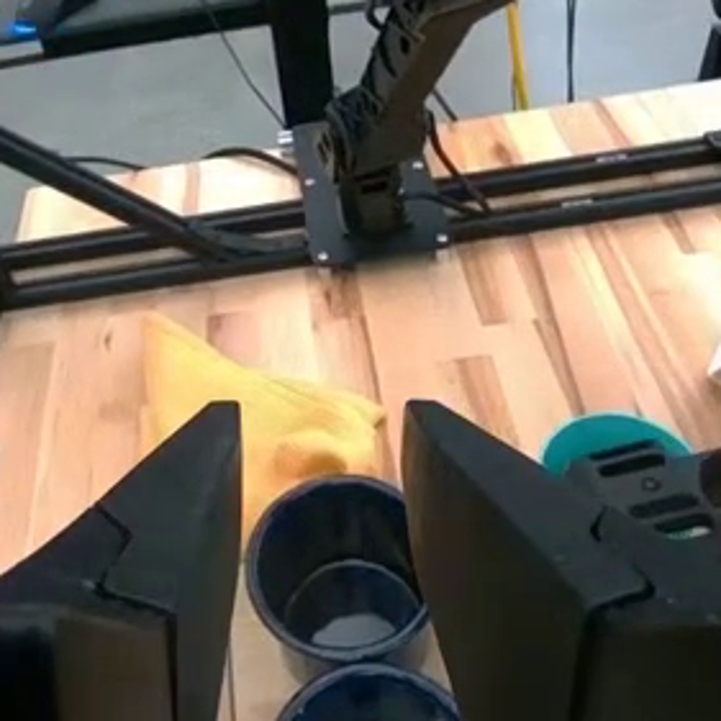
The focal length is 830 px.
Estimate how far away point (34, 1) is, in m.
1.04
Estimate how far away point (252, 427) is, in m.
0.60
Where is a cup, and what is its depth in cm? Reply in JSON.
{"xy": [332, 583], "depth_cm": 51.1}
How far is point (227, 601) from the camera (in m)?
0.09
